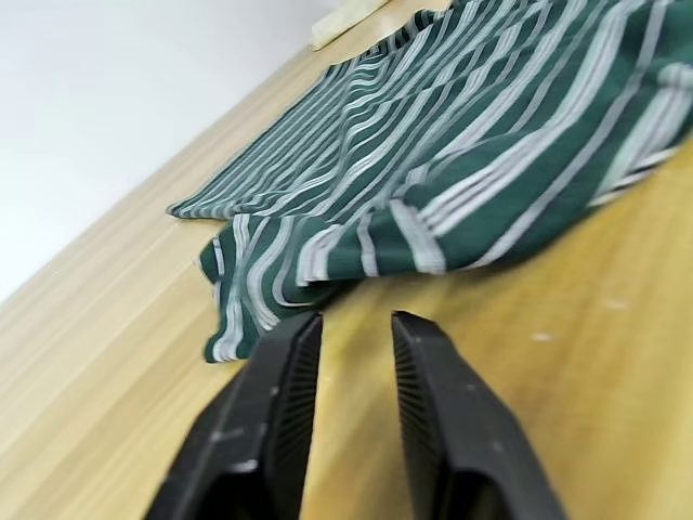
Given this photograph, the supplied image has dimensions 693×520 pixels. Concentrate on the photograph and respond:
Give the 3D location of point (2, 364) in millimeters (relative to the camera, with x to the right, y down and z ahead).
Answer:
(-347, 86, 321)

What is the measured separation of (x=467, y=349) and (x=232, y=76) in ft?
2.335

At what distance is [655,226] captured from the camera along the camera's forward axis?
0.112 m

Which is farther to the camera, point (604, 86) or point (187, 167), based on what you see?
point (187, 167)

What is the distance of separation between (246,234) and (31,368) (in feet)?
0.822

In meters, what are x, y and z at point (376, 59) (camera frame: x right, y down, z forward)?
(0.029, -0.248, 0.371)

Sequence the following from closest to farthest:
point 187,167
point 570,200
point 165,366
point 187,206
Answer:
1. point 570,200
2. point 165,366
3. point 187,206
4. point 187,167

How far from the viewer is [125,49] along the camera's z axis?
505mm

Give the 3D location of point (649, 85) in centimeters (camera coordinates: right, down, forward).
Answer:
(11.9, -7.7, 12.8)

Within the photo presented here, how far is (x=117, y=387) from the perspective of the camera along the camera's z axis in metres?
0.201

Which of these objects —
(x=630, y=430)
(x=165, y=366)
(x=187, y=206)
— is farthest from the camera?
(x=187, y=206)

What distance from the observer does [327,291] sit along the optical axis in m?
0.150

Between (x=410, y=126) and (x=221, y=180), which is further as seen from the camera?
(x=221, y=180)

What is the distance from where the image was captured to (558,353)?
103 millimetres

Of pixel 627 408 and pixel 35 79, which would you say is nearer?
pixel 627 408

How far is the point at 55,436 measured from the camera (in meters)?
0.197

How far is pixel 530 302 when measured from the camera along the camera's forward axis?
0.382 ft

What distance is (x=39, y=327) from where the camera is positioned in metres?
0.339

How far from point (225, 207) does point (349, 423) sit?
0.246 m

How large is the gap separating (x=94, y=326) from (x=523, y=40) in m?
0.389

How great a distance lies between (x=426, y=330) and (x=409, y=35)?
382 millimetres

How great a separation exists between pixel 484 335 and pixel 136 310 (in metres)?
0.260

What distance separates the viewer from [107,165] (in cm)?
52.8
